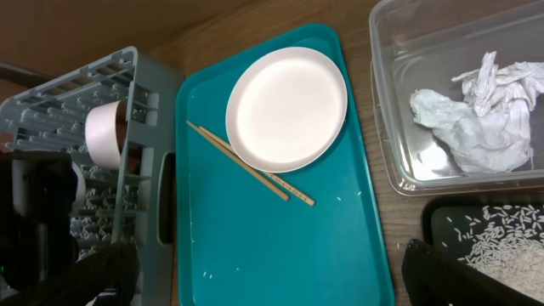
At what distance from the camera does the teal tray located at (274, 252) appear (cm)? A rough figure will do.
Roughly 37 centimeters.
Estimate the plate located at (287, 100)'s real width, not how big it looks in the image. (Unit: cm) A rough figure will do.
Something like 19 centimeters.
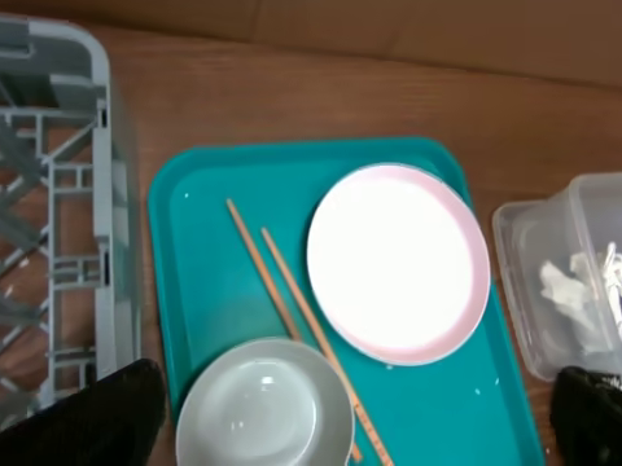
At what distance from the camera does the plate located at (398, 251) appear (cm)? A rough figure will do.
Roughly 41 centimeters.
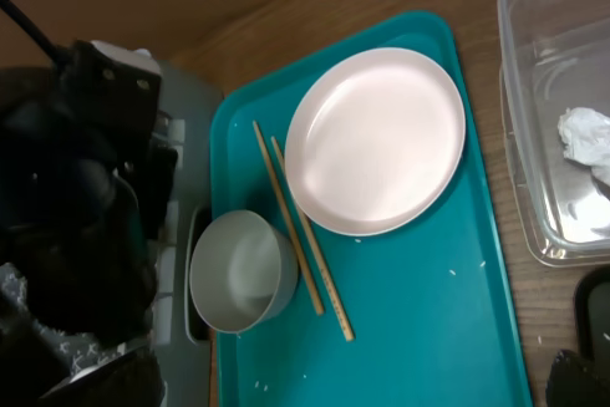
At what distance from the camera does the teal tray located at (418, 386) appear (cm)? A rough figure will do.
Roughly 34 centimeters.
